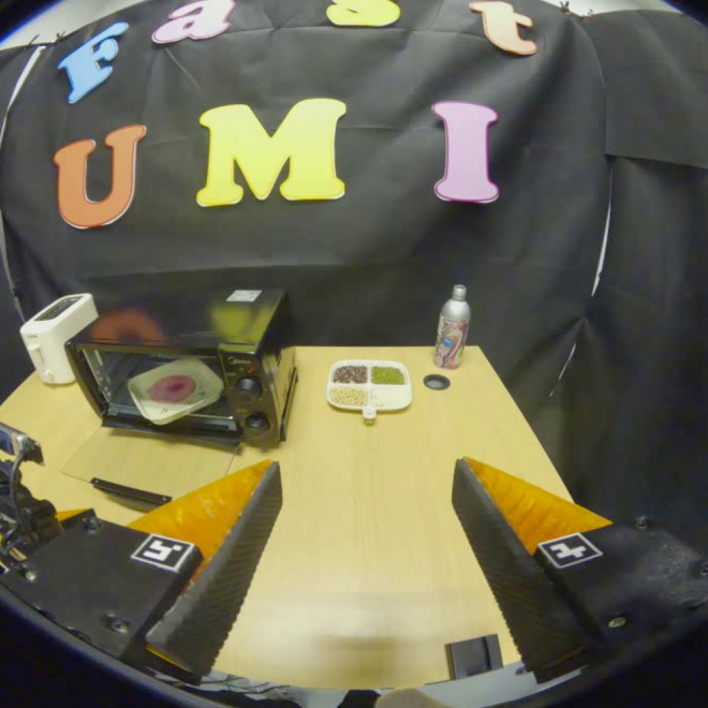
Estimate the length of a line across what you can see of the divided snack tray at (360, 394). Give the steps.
True size: about 15.6 cm
Edges: (326, 389), (411, 389)
Size in pixels = 411 - 326 = 85 px
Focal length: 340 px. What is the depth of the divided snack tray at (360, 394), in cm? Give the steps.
Distance from the camera = focal length * true size / size in pixels = 340 * 15.6 / 85 = 62.4 cm
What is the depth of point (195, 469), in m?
0.436
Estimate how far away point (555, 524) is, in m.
0.081
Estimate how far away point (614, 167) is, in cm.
66.9
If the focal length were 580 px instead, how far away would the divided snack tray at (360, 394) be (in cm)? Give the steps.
Distance from the camera = focal length * true size / size in pixels = 580 * 15.6 / 85 = 106.4 cm
